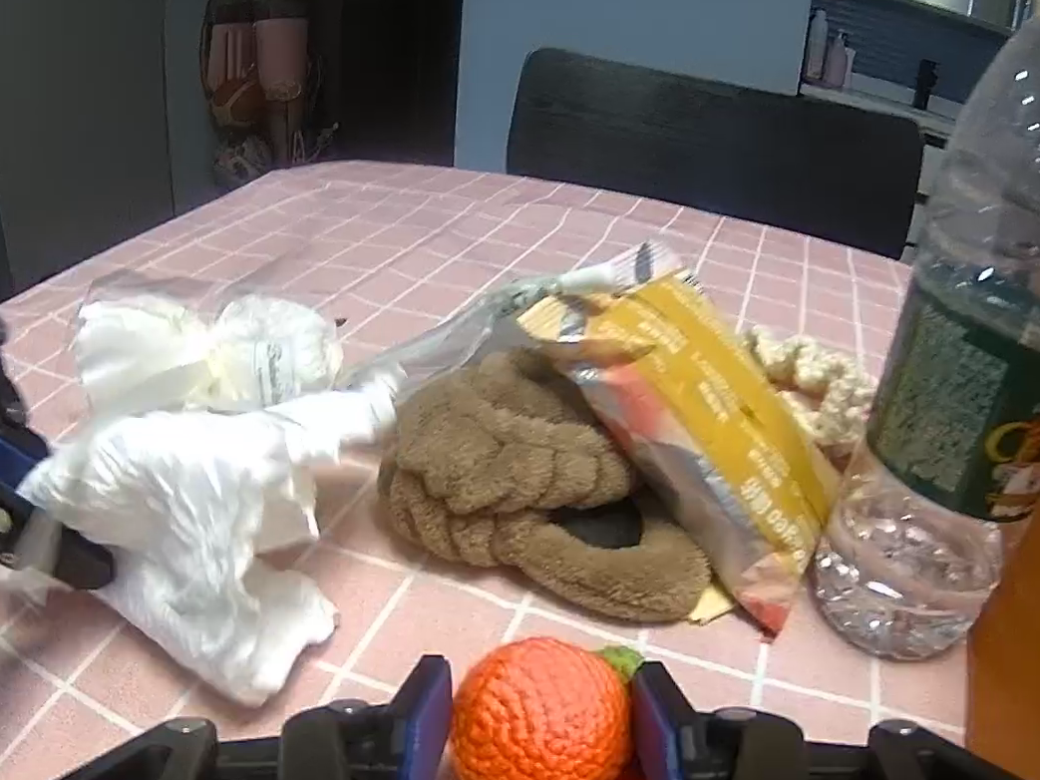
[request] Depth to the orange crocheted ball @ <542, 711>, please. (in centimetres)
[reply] Somewhere near 12.8 centimetres.
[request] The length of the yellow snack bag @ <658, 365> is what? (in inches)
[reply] About 4.2 inches, I think.
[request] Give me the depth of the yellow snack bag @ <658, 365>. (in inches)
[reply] Around 8.8 inches.
